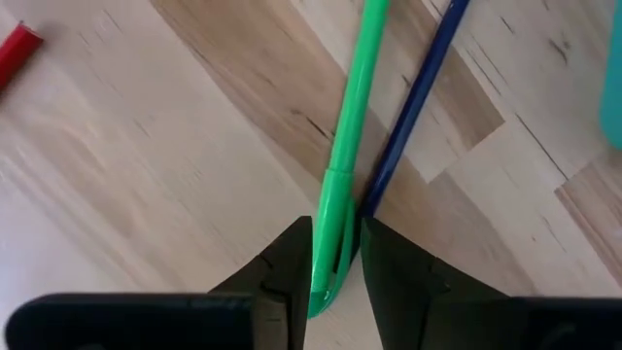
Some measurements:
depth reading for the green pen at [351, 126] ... 126 millimeters
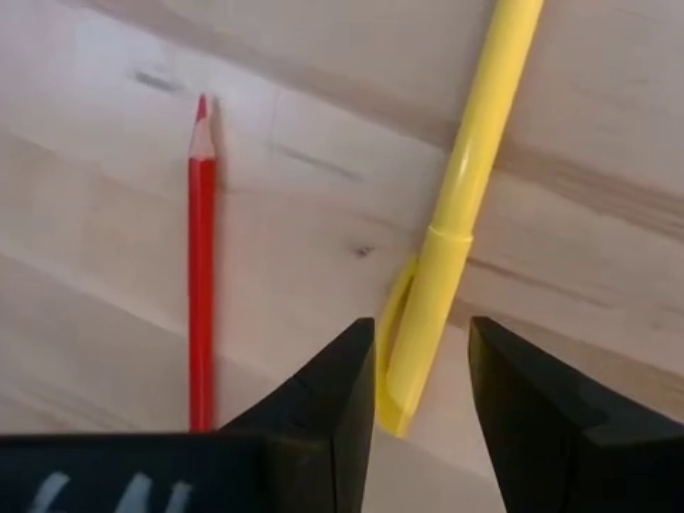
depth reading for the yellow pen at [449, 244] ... 114 millimeters
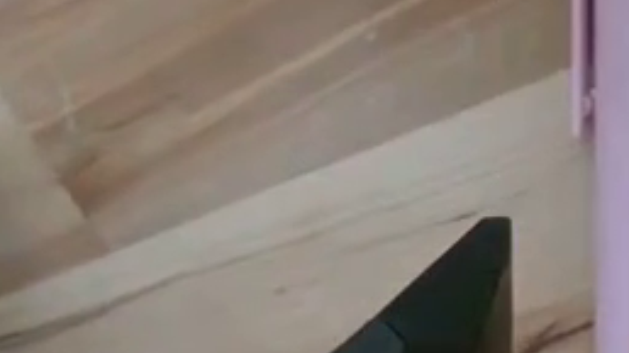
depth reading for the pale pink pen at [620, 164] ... 134 millimeters
